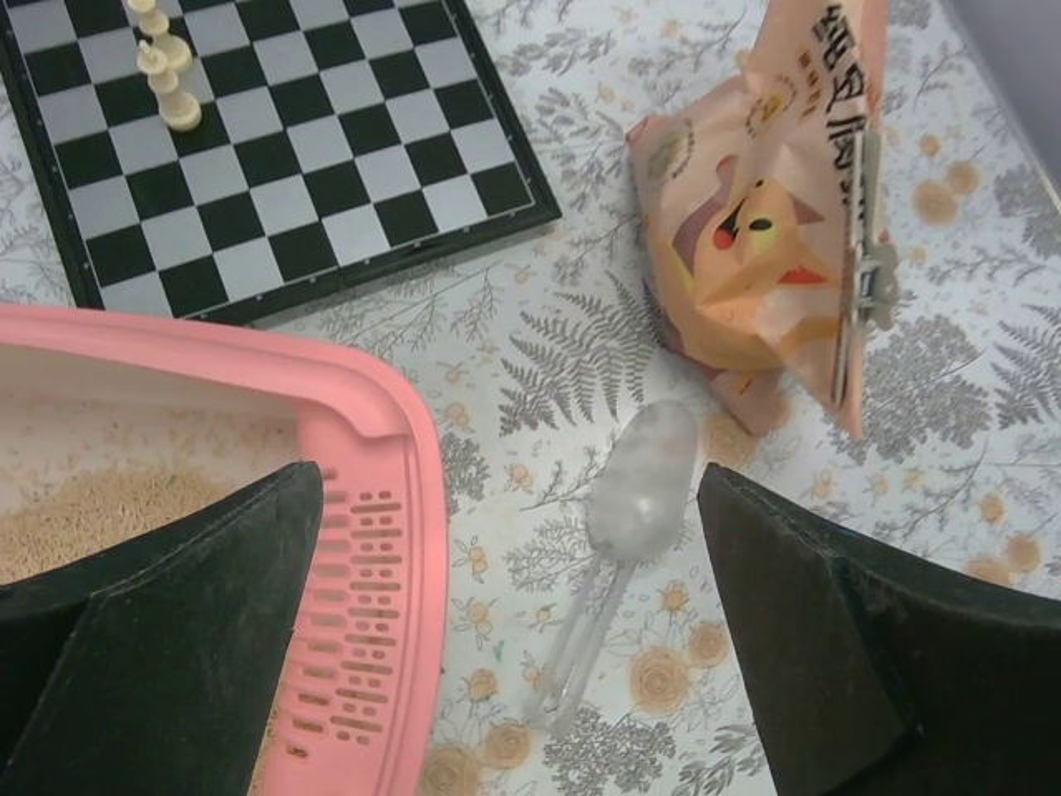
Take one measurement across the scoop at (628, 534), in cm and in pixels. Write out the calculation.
Physical size: about 19.5 cm
Opposite edges: (588, 681), (665, 402)
Size in pixels = sqrt((665 - 588)^2 + (681 - 402)^2) = 289 px
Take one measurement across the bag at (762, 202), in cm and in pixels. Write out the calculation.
Physical size: about 25.1 cm
Opposite edges: (756, 41), (771, 429)
Size in pixels = sqrt((771 - 756)^2 + (429 - 41)^2) = 388 px
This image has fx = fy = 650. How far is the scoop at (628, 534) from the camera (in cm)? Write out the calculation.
Depth = focal length * physical size / size in pixels = 650 * 19.5 / 289 = 43.9 cm
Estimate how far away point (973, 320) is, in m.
0.516
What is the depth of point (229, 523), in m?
0.107
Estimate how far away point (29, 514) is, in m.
0.380
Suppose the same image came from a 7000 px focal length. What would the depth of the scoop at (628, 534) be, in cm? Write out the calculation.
Depth = focal length * physical size / size in pixels = 7000 * 19.5 / 289 = 472.3 cm
